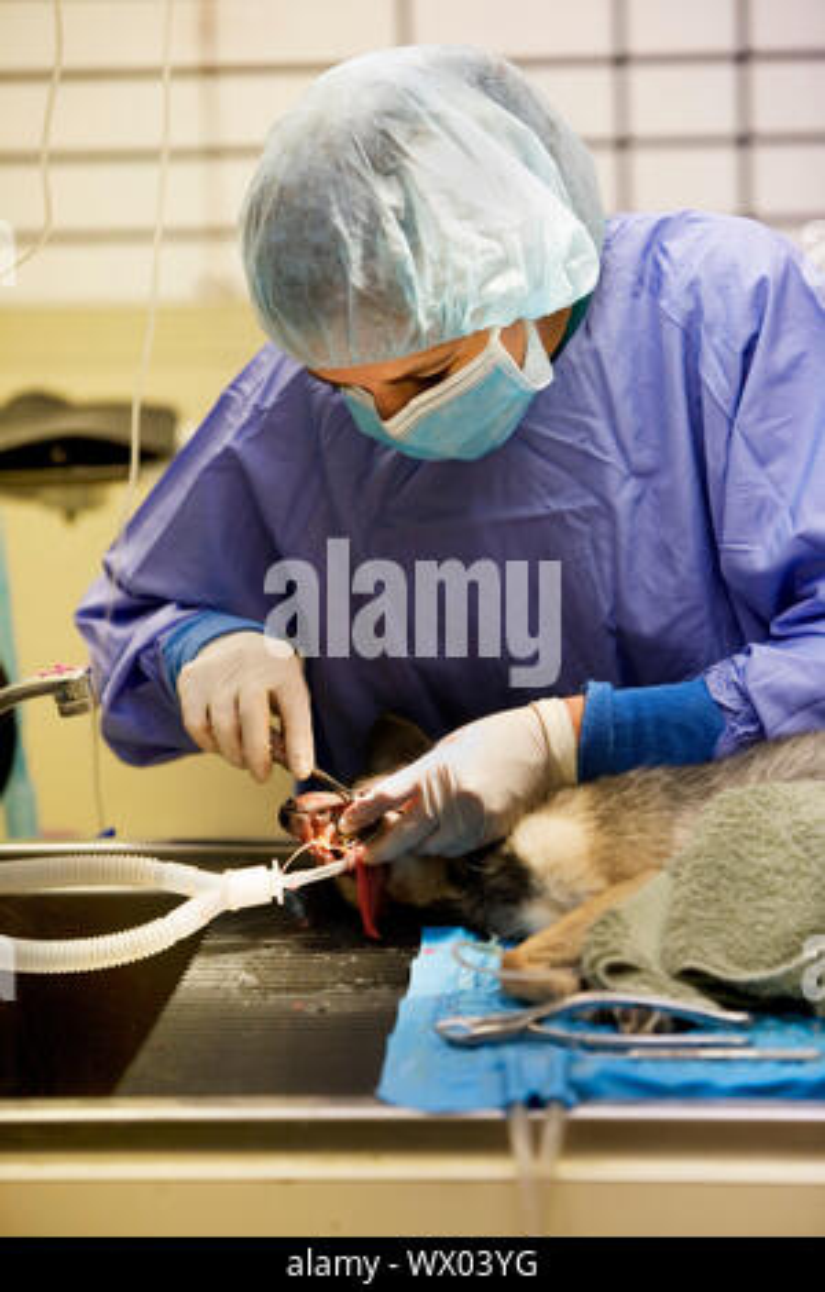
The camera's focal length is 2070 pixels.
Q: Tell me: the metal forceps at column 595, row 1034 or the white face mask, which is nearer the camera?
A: The metal forceps is closest.
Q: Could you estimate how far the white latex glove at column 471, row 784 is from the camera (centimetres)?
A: 141 cm or so.
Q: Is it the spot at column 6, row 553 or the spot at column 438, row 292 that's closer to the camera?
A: The spot at column 438, row 292 sits closer.
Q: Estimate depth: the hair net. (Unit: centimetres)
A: Approximately 135 cm.
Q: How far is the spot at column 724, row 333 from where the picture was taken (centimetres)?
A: 149 cm from the camera.
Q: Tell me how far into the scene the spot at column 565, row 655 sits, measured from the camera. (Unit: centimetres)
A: Roughly 153 cm from the viewpoint.
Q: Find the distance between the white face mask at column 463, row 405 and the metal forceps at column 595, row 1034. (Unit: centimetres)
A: Approximately 47 cm.
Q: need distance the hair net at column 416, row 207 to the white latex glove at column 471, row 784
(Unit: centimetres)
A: About 39 cm, straight-line.
